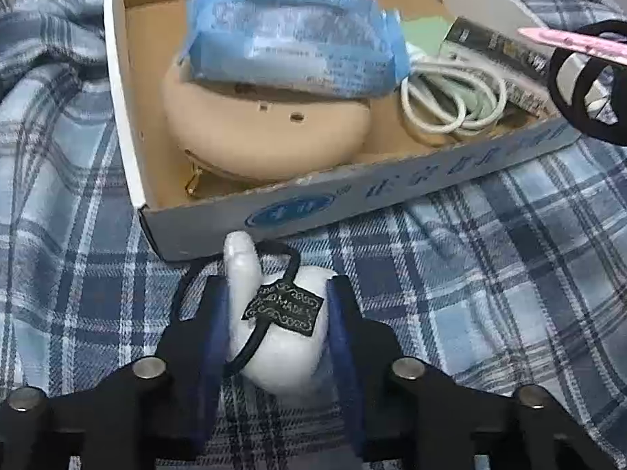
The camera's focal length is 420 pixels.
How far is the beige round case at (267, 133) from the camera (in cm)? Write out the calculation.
Physical span ≈ 7.2 cm
Edges: (163, 109), (357, 155)
Span in pixels = √((357 − 163)² + (155 − 109)²) = 199 px
Depth = focal length × physical span ÷ span in pixels = 420 × 7.2 ÷ 199 = 15.2 cm
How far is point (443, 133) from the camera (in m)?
0.20
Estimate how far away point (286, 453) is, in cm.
11.4
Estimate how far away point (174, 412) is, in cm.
7.0
